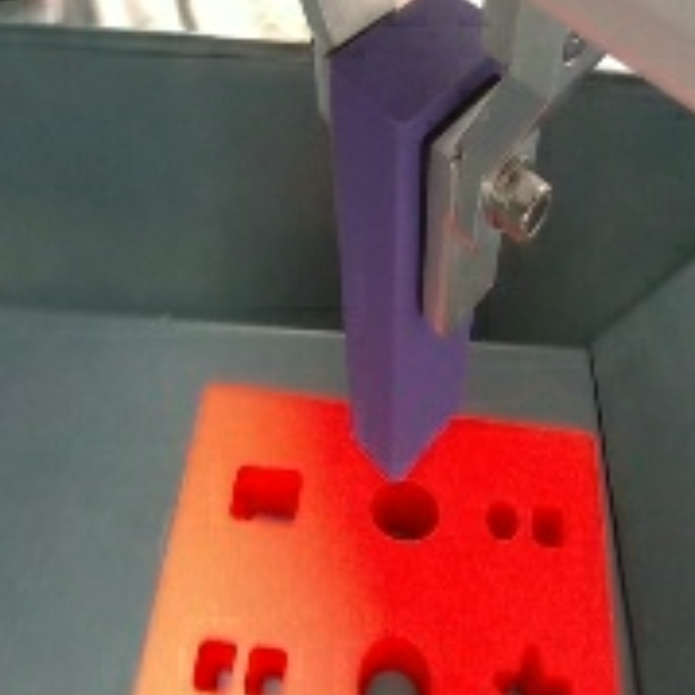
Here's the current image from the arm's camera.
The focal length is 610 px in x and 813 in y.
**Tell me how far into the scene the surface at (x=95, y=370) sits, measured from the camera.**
around 42.7 cm

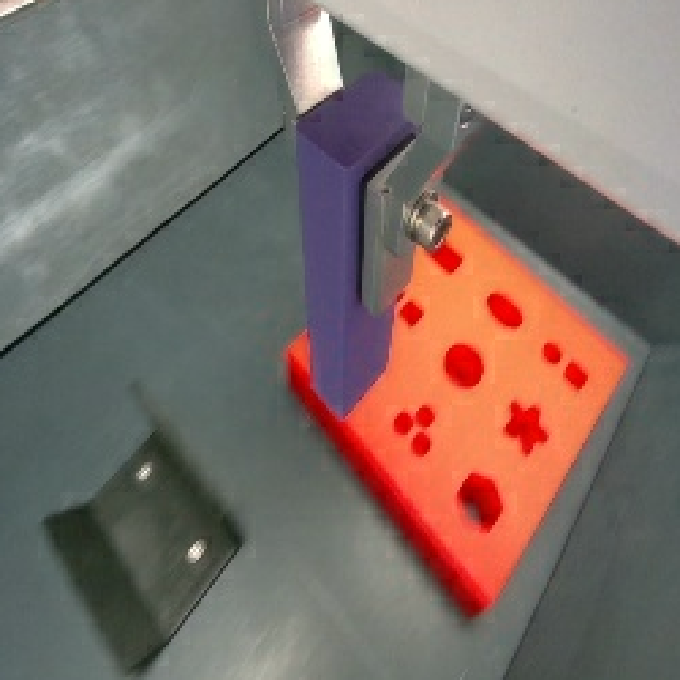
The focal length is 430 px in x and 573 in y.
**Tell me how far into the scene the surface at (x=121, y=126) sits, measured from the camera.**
around 48.9 cm

